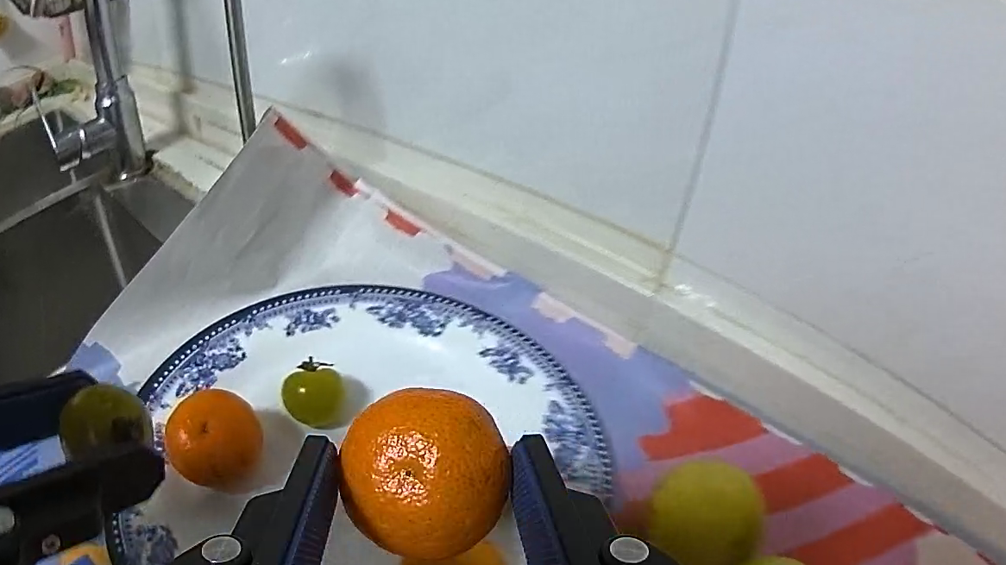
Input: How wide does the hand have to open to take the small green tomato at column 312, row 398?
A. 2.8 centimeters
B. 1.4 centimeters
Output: A. 2.8 centimeters
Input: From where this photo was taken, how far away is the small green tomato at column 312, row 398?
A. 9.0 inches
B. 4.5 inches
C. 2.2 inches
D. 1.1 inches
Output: A. 9.0 inches
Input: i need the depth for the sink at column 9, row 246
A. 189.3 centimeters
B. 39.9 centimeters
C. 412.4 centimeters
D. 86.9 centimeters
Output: B. 39.9 centimeters
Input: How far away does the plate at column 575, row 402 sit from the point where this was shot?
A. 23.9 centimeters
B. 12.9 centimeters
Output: A. 23.9 centimeters
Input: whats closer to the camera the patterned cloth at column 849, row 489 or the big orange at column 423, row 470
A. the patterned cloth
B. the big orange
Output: B. the big orange
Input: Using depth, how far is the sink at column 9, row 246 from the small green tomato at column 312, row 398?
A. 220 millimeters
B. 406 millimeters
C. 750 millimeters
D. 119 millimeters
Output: B. 406 millimeters
